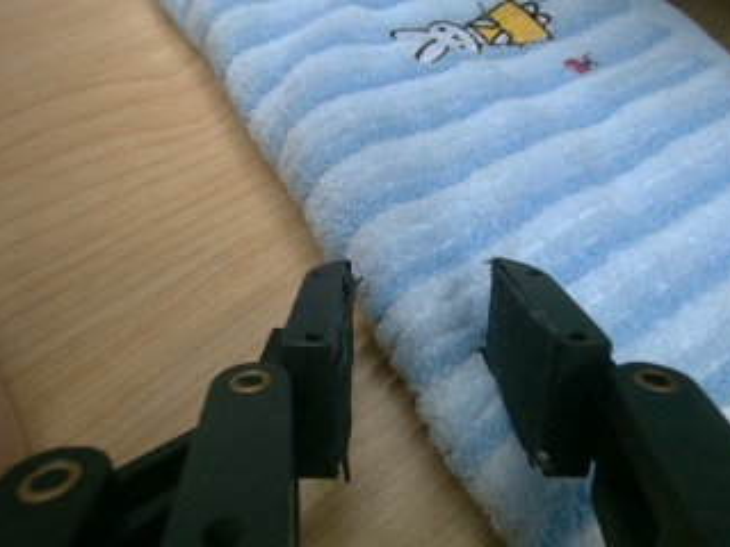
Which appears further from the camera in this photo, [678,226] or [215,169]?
[215,169]

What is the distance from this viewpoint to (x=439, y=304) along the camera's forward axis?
9.9cm

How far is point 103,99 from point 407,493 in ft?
0.496

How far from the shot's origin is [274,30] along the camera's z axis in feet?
0.492

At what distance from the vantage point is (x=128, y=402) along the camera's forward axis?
11.2cm

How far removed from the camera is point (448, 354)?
9.5 centimetres

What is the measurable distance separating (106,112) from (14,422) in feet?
0.325

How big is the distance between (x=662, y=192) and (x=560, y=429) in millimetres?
86

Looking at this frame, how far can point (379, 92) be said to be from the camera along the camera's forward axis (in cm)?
13.6

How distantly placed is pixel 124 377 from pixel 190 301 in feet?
0.076

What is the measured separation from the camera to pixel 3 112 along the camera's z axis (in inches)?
6.17

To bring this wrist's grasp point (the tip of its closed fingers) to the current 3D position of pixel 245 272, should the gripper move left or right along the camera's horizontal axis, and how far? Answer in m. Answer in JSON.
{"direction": "left", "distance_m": 0.042}

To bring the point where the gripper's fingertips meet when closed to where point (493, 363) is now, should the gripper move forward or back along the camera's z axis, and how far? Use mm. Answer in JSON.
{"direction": "back", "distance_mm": 18}

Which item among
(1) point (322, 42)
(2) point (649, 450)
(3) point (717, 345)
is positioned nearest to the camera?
(2) point (649, 450)

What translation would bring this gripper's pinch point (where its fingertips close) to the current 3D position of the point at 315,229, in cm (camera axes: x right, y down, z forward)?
(-2.3, -1.3, 0.9)

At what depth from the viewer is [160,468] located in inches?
2.55

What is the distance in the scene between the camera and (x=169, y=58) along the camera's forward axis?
17.3cm

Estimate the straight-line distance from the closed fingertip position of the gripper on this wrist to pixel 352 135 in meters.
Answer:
0.040

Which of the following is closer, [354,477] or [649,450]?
[649,450]

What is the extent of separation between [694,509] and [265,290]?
0.331 feet

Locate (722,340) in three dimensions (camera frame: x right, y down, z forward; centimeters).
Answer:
(7.4, 1.4, 10.1)

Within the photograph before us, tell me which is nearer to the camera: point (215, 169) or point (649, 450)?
point (649, 450)

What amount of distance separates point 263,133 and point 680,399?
0.372 feet

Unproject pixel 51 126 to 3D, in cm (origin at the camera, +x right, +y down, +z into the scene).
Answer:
(-9.8, -4.6, 15.5)

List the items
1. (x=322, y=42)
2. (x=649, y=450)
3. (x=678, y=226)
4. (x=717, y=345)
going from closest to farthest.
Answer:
(x=649, y=450)
(x=717, y=345)
(x=678, y=226)
(x=322, y=42)

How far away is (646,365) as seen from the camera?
7.0 cm

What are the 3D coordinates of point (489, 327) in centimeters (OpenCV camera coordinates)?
(2.4, 1.0, 9.6)
